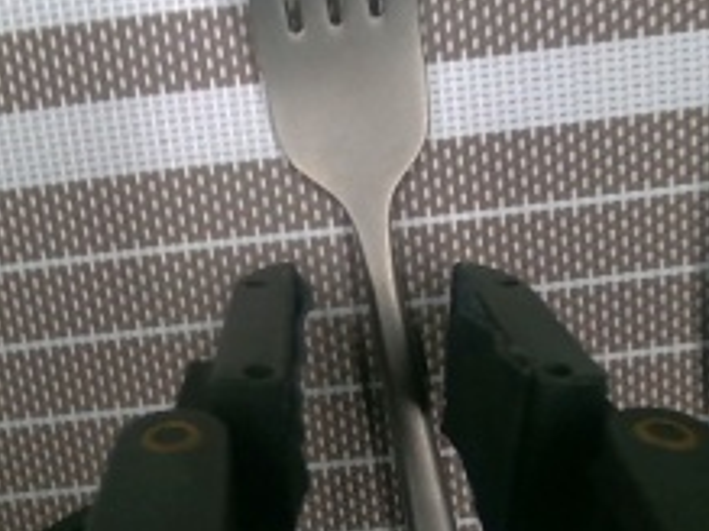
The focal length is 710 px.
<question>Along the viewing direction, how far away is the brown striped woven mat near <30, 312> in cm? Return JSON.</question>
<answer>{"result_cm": 11.0}</answer>
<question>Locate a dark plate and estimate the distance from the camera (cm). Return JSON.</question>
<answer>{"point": null, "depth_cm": null}</answer>
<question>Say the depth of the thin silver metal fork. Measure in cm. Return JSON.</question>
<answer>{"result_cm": 10.5}</answer>
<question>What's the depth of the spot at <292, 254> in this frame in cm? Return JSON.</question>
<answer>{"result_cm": 11.1}</answer>
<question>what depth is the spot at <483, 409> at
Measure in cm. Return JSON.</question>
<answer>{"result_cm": 7.9}</answer>
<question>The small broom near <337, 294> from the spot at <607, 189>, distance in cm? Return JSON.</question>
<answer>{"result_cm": null}</answer>
